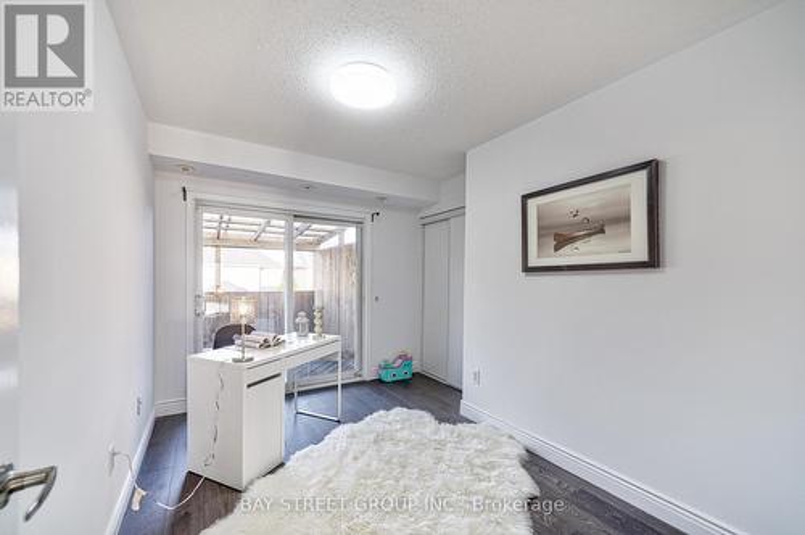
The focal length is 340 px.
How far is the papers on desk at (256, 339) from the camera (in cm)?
245.9
